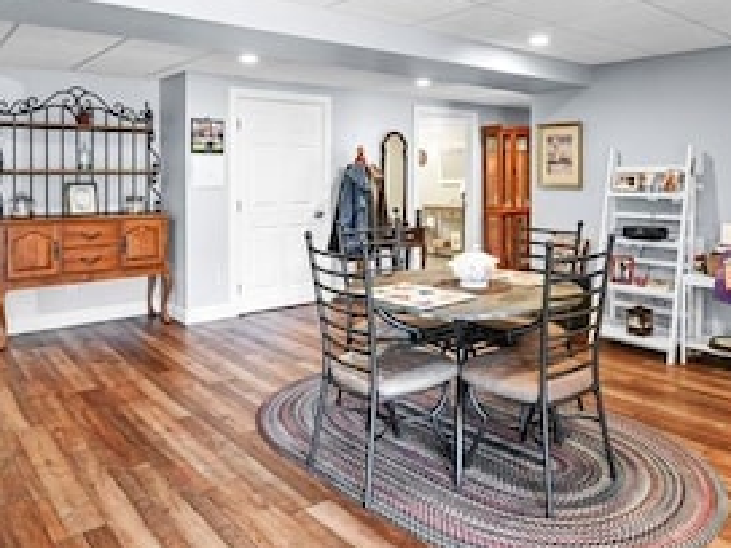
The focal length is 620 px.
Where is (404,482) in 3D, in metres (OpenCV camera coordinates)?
(0.20, 0.88, 2.96)

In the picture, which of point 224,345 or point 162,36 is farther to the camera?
point 224,345

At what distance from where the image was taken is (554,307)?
273 cm

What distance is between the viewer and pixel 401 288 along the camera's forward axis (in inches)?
131

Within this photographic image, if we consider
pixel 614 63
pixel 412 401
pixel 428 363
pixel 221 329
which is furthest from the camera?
pixel 221 329

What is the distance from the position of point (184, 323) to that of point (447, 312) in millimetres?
3736

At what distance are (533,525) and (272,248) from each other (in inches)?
169

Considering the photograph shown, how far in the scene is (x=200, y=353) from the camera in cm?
506

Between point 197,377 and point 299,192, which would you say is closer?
point 197,377

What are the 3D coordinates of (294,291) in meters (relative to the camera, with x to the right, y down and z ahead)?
(-0.67, 0.10, 6.58)

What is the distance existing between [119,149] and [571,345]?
15.6 ft

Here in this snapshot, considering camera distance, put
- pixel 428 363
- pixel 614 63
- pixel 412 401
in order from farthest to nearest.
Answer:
1. pixel 614 63
2. pixel 412 401
3. pixel 428 363

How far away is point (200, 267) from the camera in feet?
19.4

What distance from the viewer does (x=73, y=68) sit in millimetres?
5405

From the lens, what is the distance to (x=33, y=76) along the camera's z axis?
545 cm

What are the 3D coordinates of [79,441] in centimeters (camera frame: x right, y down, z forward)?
(-142, 79, 354)

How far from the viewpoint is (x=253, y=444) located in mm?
3410

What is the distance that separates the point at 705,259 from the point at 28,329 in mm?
5545

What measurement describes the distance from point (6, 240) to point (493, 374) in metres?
4.06

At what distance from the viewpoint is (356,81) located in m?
5.89

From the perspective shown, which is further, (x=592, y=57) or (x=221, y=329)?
(x=221, y=329)

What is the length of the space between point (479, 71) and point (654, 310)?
7.74 ft

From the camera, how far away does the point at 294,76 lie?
5.65m
